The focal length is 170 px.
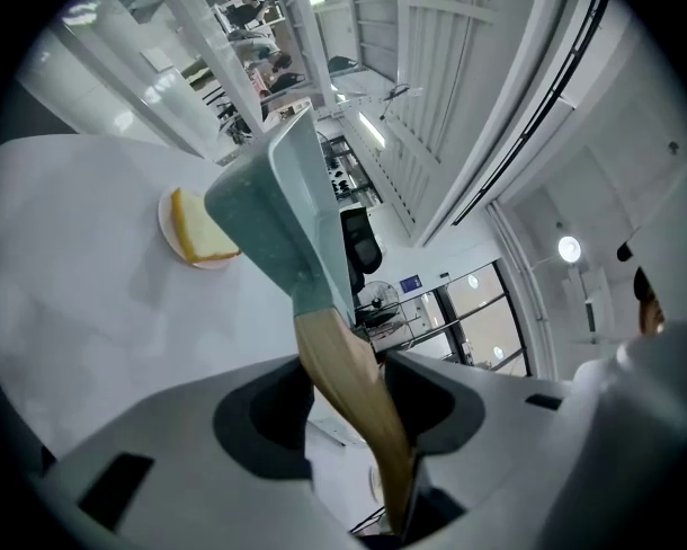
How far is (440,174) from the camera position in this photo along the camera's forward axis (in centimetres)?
179.6

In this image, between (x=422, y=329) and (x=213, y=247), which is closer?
(x=213, y=247)

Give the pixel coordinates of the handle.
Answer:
(348, 379)

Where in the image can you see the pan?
(283, 209)

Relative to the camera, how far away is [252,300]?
0.310 metres

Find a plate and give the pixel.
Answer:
(166,220)

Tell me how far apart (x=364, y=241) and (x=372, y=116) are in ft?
11.092

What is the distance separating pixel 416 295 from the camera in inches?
140.53

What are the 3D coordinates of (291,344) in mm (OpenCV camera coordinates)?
(-124, 164, 378)

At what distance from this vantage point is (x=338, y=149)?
15.381 ft

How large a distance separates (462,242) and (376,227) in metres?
2.157

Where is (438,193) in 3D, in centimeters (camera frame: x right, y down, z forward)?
(130.9, -112.9, 202.1)

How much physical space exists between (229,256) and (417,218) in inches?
145.17

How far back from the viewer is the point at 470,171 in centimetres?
144.9

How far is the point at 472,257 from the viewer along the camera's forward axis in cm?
349.1

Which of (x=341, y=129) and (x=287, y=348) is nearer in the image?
(x=287, y=348)

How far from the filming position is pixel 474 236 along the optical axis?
355.6 centimetres

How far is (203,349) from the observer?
0.168 meters

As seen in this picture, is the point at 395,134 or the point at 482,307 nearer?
the point at 395,134

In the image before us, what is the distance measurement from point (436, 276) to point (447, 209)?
1.766m
